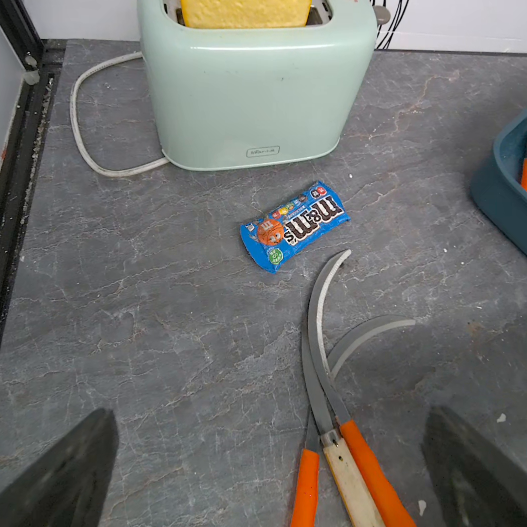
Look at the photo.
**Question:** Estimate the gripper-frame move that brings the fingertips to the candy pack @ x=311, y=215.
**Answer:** 0.048 m right, 0.073 m down, 0.289 m forward

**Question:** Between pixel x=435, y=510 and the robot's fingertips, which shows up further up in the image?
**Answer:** the robot's fingertips

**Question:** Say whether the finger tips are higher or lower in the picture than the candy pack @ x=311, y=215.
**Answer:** lower

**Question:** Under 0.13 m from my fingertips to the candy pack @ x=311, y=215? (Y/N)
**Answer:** N

